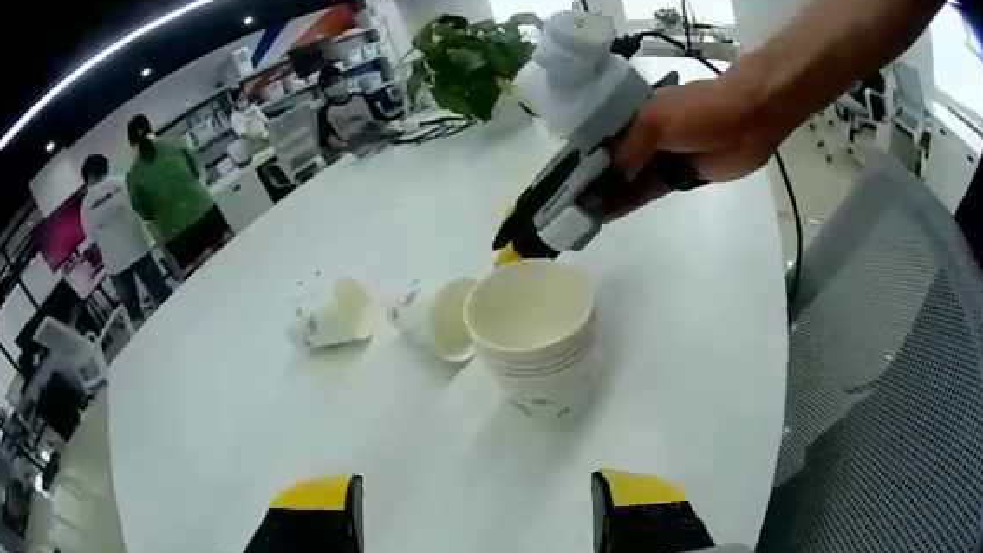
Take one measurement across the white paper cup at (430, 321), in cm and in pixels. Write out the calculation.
True span ≈ 5.8 cm
Edges: (430, 350), (432, 282)
Span in pixels = √((432 - 430)² + (350 - 282)²) = 68 px
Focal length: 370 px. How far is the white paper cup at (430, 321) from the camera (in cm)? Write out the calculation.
Depth = focal length × true span / span in pixels = 370 × 5.8 / 68 = 31.6 cm
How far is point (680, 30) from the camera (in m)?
2.573
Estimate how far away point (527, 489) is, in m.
0.228
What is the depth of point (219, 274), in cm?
73.6
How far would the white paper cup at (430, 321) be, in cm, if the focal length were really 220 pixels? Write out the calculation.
Depth = focal length × true span / span in pixels = 220 × 5.8 / 68 = 18.8 cm
